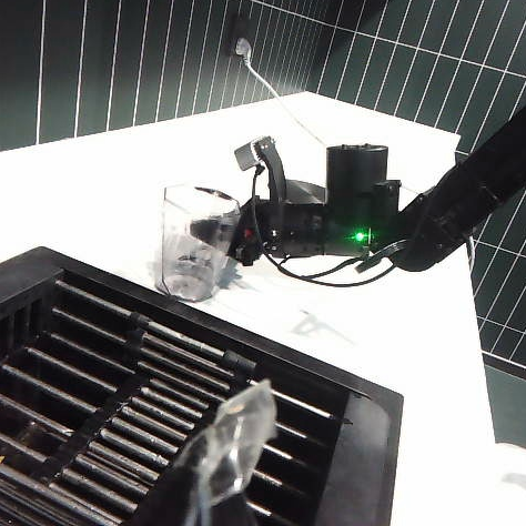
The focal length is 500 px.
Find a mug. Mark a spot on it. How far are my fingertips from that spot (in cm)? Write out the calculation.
Where the fingertips would meet: at (206, 462), depth ~ 9.5 cm
Mug: at (194, 241), depth ~ 48.5 cm
Forward = object depth - fingertip depth = 48.5 - 9.5 = 39.0 cm
Right of the fingertips ~ -5.0 cm
Down from the fingertips ~ -5.7 cm
Straight-line distance = sqrt(forward**2 + right**2 + down**2) = sqrt(39.0**2 + (-5.0)**2 + (-5.7)**2) = 39.7 cm
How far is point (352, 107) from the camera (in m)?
1.84
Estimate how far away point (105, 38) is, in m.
0.71
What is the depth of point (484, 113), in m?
1.75
